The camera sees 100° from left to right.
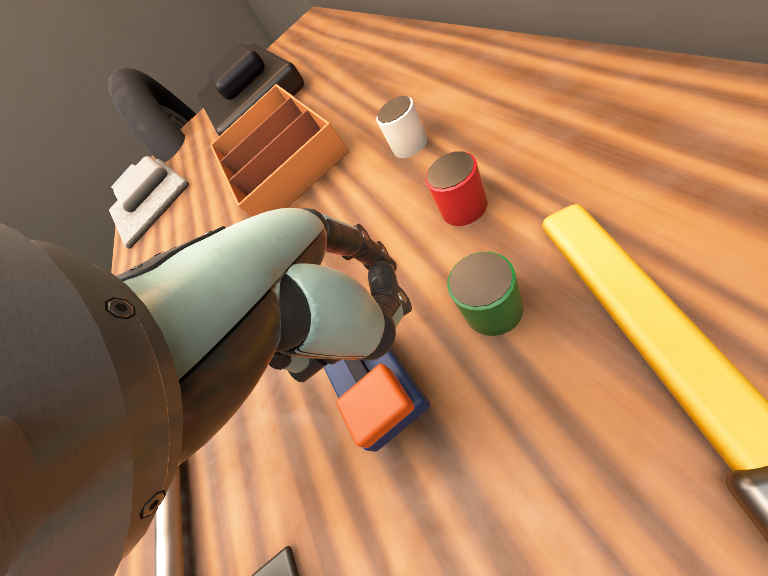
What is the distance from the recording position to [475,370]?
0.861ft

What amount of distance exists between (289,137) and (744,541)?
2.062 ft

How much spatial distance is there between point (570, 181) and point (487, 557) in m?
0.311

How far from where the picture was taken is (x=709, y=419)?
6.98 inches

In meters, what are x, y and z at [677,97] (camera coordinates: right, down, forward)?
(0.270, -0.175, 0.295)

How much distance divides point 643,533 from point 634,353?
104 millimetres

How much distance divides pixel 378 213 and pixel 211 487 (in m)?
0.349

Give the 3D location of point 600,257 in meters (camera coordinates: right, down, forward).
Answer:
(0.163, -0.023, 0.242)

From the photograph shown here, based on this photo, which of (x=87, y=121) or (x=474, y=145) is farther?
(x=87, y=121)

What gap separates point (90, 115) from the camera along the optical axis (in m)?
1.592

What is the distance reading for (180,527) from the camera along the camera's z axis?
0.305 m

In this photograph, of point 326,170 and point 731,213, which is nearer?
point 731,213

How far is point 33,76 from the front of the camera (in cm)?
142.9

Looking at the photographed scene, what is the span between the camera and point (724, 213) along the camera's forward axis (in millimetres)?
235

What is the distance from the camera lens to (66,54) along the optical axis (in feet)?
4.716

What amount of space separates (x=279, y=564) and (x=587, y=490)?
0.234 metres

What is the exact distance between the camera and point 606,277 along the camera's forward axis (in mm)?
234

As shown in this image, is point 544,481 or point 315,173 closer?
point 544,481

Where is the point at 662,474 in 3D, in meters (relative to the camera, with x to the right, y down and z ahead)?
(0.163, 0.109, 0.188)

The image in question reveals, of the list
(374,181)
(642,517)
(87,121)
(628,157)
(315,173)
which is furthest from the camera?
(87,121)

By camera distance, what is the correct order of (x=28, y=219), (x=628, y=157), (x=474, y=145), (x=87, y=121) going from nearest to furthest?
1. (x=628, y=157)
2. (x=474, y=145)
3. (x=87, y=121)
4. (x=28, y=219)

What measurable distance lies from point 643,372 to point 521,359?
0.246 ft

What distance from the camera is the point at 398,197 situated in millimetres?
402
